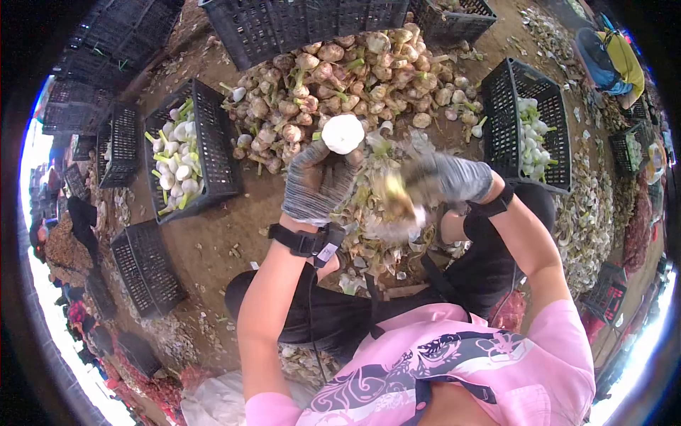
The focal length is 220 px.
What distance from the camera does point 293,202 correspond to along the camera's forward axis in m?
0.271

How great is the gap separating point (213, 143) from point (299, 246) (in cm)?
57.2

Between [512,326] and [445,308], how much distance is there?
0.429m

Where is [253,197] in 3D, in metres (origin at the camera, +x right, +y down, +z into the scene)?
(-0.352, -0.075, 0.738)

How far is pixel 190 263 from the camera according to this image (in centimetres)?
79.2

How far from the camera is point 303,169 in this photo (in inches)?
9.98

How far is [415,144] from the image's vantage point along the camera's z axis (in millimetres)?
699

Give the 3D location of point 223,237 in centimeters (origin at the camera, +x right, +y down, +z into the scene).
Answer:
(-50.2, 7.6, 75.9)

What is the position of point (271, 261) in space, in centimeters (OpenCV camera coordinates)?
(-10.5, 5.8, 27.6)

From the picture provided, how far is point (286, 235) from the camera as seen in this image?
283mm

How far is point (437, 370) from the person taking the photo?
20.4 cm

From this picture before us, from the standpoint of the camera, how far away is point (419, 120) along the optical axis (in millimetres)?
646

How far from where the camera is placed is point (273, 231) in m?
0.288

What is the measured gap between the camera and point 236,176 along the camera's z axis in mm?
701
